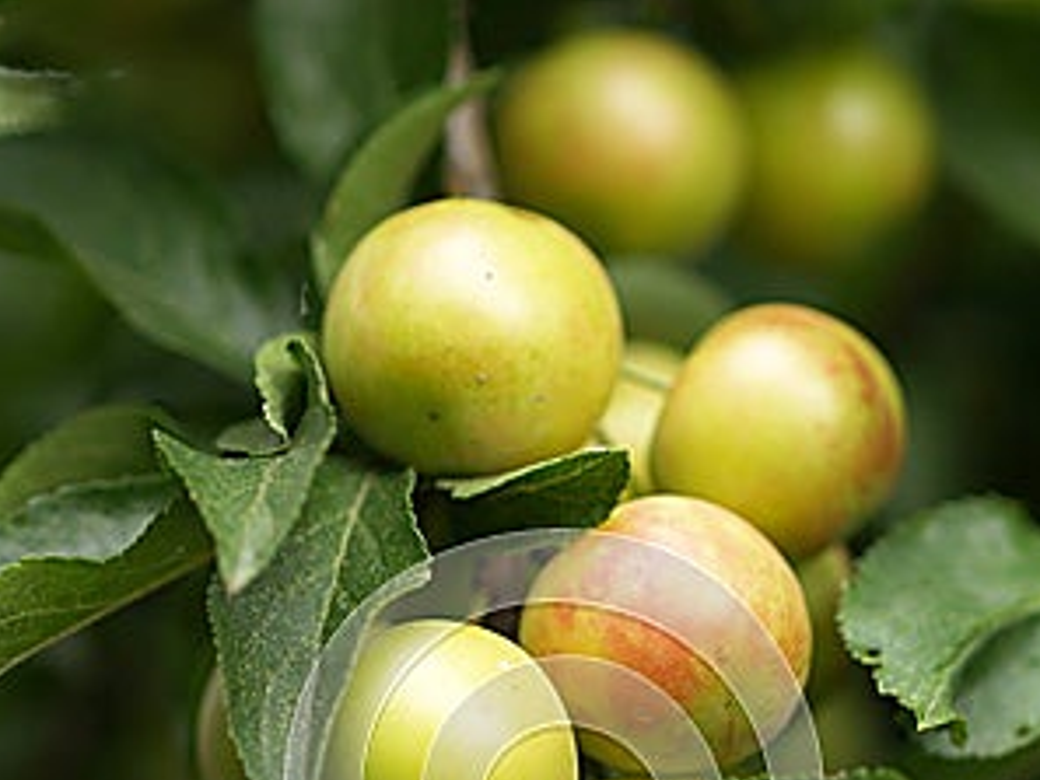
- distance from camera to pixel (716, 536) (cm): 38.8
- estimated depth of pixel (327, 403) (cm): 38.9
- camera range to pixel (625, 414) (cm): 42.4
